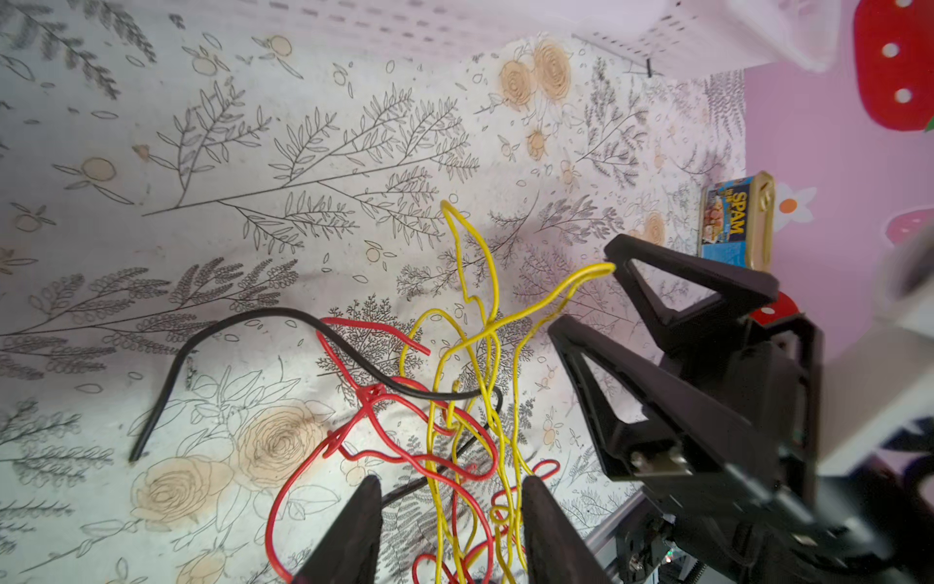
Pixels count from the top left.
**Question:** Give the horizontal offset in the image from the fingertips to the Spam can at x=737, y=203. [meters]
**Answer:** 0.308 meters to the right

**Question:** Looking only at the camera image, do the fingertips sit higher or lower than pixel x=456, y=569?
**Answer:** higher

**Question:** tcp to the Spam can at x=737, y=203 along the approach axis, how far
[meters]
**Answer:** 0.293 meters

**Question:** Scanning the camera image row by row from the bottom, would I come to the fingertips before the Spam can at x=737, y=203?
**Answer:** yes

